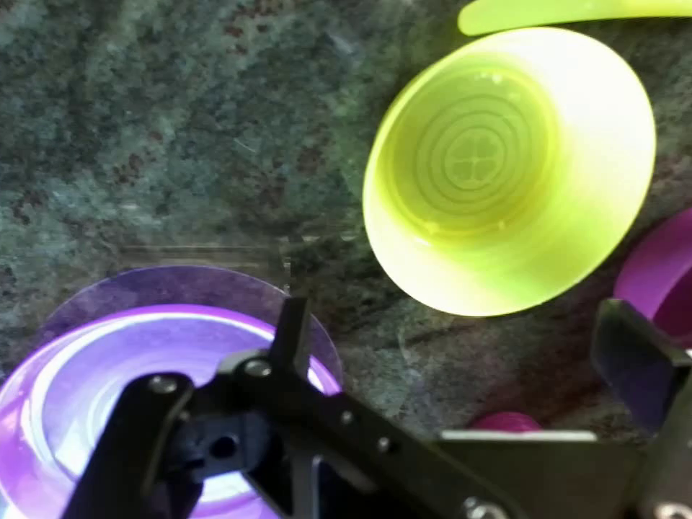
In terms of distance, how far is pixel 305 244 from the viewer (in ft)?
0.857

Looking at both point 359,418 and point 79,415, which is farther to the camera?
point 79,415

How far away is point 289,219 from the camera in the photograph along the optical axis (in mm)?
254

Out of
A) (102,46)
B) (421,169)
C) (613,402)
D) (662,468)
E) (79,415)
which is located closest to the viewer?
(662,468)

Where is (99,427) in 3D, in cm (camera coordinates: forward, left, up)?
(29.3, 13.6, -9.2)

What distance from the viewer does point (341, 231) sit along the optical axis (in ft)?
0.855

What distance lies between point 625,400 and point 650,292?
0.147 meters

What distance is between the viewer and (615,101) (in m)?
0.215

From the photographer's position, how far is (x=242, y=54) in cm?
21.7

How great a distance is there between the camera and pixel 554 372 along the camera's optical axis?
0.327 metres

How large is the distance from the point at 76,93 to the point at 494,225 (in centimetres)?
19.9

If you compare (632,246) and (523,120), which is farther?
(632,246)

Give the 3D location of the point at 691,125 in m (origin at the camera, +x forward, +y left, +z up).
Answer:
(0.262, -0.172, 0.067)

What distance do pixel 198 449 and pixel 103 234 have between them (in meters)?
0.165

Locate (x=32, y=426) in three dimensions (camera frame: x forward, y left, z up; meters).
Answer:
(0.278, 0.163, -0.087)

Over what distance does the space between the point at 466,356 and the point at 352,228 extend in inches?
4.38

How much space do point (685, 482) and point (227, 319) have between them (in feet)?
0.696

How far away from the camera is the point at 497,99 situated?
0.783 feet

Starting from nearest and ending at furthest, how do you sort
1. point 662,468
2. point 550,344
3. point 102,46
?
1. point 662,468
2. point 102,46
3. point 550,344

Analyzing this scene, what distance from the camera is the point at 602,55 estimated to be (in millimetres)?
193

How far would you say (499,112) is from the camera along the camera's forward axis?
242 mm

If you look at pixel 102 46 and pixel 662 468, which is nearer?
pixel 662 468

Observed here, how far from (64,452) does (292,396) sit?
0.255m
